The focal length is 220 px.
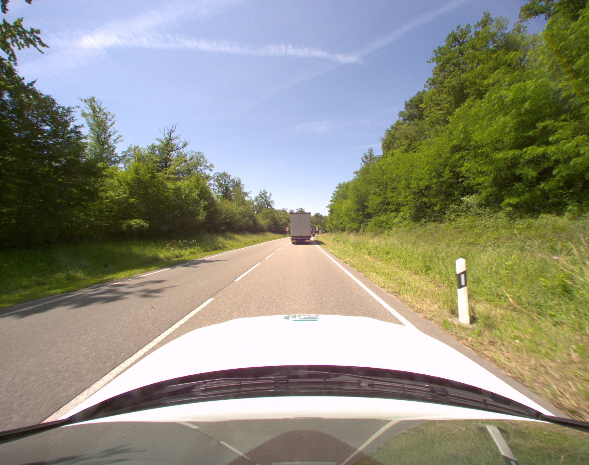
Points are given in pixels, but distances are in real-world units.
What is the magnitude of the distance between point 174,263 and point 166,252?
5.88m

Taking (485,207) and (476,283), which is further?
(485,207)

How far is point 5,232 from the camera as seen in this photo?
10.2 metres

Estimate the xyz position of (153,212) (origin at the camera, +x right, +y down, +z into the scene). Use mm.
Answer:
(-12659, -1618, 19214)

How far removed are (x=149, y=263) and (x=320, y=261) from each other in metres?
9.36

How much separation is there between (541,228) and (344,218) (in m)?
32.1

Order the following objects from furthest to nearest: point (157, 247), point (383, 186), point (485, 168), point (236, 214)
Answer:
point (236, 214)
point (383, 186)
point (157, 247)
point (485, 168)

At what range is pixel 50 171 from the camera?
429 inches

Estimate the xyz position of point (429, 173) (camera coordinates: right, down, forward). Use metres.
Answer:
(8.73, -3.81, 14.71)

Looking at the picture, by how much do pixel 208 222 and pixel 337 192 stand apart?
34.0m

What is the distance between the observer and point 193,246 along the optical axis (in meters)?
21.3

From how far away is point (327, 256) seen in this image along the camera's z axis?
13885 mm

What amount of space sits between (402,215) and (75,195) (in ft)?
74.4

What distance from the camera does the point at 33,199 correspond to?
11.2 m

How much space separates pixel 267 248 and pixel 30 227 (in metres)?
15.0

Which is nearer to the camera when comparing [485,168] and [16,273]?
[16,273]

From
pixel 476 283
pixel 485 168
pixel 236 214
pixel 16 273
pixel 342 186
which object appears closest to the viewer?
pixel 476 283

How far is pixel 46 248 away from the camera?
11.5m

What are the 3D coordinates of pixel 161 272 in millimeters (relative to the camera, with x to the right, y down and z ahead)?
(-5621, 1658, 9042)

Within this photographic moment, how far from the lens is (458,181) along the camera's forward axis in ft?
50.5

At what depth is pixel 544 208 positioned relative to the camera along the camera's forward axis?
8.81 meters

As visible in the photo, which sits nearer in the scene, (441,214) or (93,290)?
(93,290)

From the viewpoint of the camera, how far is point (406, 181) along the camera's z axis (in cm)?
1758
